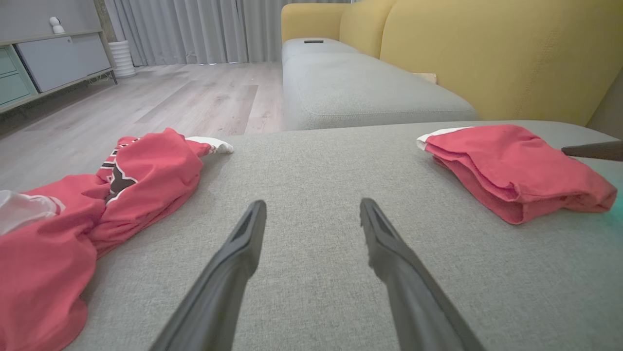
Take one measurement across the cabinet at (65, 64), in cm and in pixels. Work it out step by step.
Actual size ≈ 33.0 cm
Endpoints: (57, 38), (71, 82)
Apparent size = √((71 − 57)² + (82 − 38)²) = 46 px
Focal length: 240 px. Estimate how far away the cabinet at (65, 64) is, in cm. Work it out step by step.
Depth = focal length × actual size ÷ apparent size = 240 × 33.0 ÷ 46 = 172.2 cm
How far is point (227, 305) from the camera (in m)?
0.064
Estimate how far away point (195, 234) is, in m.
0.234
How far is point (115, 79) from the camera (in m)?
2.409
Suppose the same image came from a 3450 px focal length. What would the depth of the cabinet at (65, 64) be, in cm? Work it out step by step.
Depth = focal length × actual size ÷ apparent size = 3450 × 33.0 ÷ 46 = 2475.0 cm
